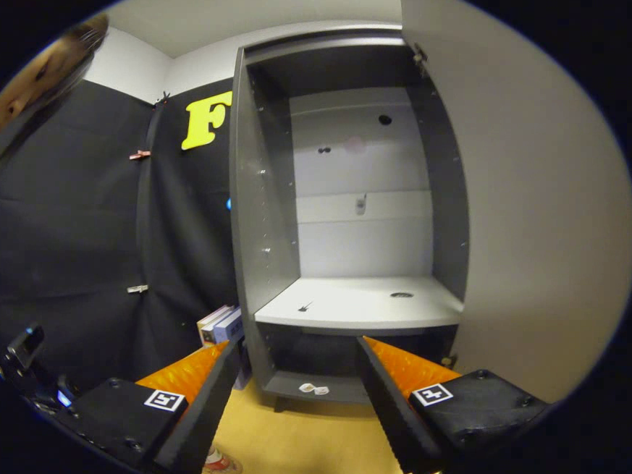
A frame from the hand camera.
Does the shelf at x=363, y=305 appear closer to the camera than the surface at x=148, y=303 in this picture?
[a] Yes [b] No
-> [a]
